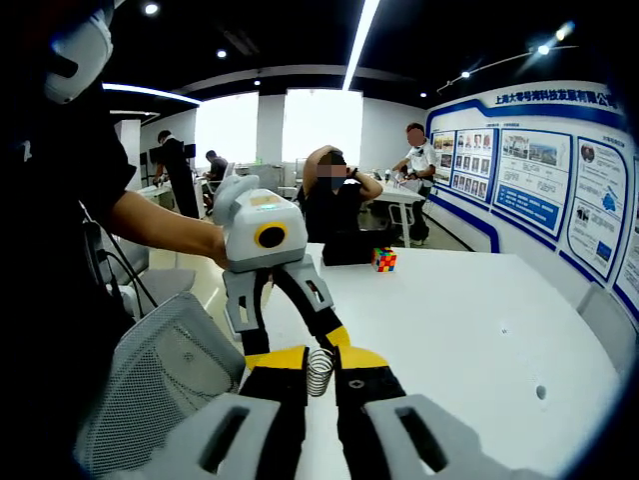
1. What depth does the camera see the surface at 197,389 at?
approx. 222 mm
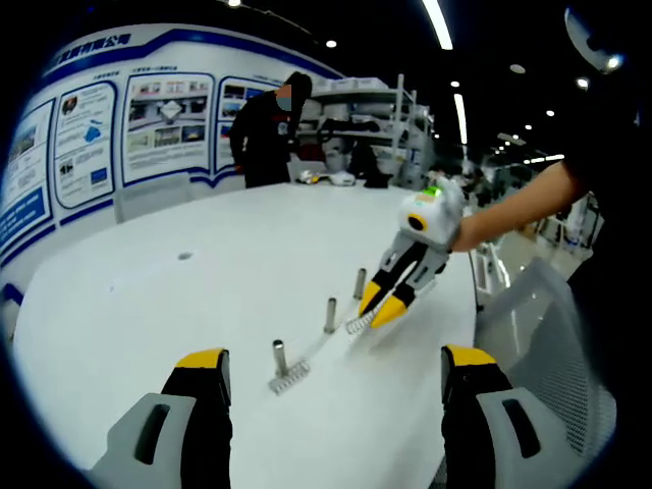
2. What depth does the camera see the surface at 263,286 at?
approx. 375 mm
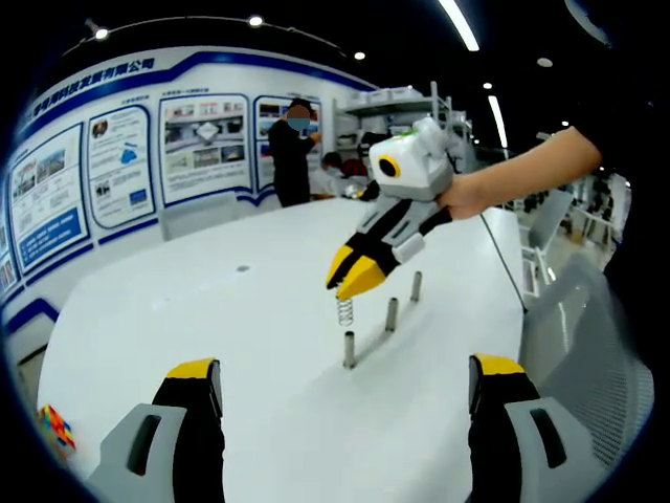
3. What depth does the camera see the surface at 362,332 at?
approx. 324 mm
